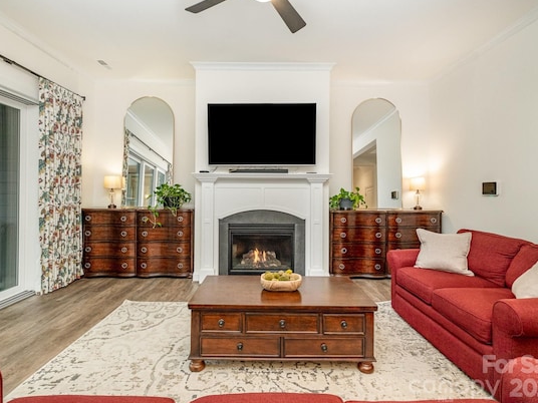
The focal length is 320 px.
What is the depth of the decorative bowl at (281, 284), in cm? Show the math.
Endpoints: (260, 281), (302, 282)
Actual size ≈ 29.8 cm
Size in pixels = √((302 − 260)² + (282 − 281)²) = 42 px
Depth = focal length × actual size ÷ size in pixels = 320 × 29.8 ÷ 42 = 227.0 cm
